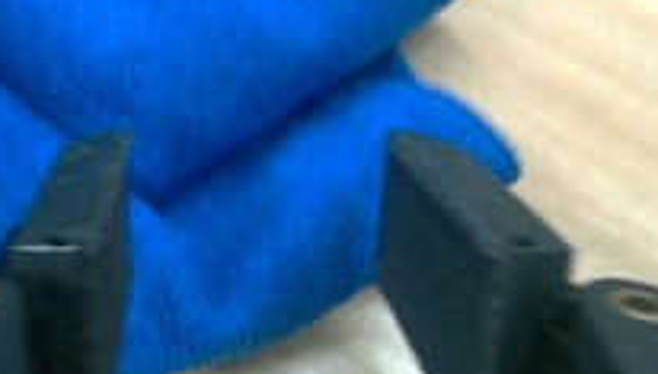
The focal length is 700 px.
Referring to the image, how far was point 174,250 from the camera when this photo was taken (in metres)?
0.11

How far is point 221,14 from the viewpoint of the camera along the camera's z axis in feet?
0.43

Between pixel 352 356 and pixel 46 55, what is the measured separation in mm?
83

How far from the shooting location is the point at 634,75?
0.17m

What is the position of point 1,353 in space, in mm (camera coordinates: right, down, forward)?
(-28, 14, 56)

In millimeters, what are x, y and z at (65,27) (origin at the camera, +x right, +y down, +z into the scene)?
(-51, -31, 126)

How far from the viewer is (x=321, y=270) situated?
114mm

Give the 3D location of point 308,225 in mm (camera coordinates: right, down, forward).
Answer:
(-4, 6, 116)

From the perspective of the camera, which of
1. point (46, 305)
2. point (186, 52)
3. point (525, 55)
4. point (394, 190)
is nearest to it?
point (46, 305)

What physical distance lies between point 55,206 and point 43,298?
0.040ft

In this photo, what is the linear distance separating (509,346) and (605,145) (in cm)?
9.9

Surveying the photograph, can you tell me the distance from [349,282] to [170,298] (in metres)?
0.03

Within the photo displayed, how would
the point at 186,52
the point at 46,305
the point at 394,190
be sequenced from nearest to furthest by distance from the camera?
the point at 46,305 → the point at 394,190 → the point at 186,52

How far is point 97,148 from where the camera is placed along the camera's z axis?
0.09 m

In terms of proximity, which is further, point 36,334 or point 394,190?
point 394,190

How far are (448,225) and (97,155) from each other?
0.04 metres

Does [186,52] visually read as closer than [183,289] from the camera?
No

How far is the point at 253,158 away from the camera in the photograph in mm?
145

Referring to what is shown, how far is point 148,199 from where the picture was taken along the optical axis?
13.1cm

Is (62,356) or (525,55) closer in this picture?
(62,356)

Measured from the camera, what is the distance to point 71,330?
0.07 m

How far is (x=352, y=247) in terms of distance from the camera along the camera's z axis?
11.7 centimetres
